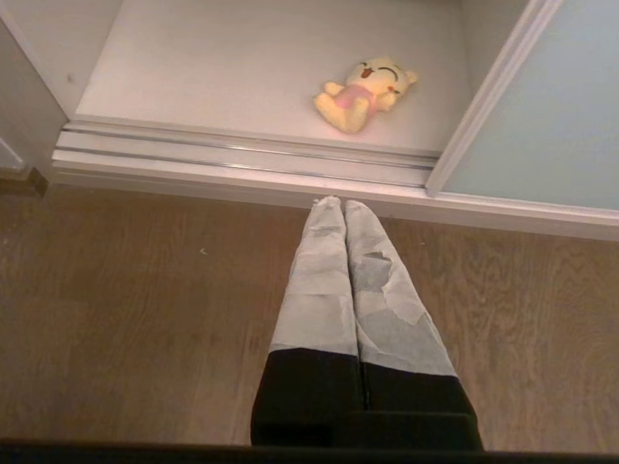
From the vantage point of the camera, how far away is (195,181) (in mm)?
753

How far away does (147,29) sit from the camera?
0.86 metres

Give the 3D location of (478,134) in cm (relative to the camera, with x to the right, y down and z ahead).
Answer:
(23.8, -13.8, 58.9)

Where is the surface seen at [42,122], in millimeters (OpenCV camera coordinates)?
(-458, -189, 698)

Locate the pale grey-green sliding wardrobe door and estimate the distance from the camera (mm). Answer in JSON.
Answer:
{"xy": [584, 96], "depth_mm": 513}

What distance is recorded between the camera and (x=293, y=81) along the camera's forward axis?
827 mm

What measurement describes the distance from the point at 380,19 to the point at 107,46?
584 mm

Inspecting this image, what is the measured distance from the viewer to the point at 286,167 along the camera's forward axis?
0.75 m

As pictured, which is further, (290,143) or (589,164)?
(290,143)

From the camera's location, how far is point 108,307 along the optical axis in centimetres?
69.5

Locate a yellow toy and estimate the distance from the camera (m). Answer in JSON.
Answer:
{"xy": [363, 95], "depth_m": 0.731}

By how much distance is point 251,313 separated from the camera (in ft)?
2.32

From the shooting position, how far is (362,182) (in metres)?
0.75

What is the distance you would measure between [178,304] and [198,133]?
313 mm

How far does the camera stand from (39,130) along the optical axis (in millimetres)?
693

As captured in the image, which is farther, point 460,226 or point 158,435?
point 460,226

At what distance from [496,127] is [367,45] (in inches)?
16.61

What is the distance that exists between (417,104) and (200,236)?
49.2 centimetres
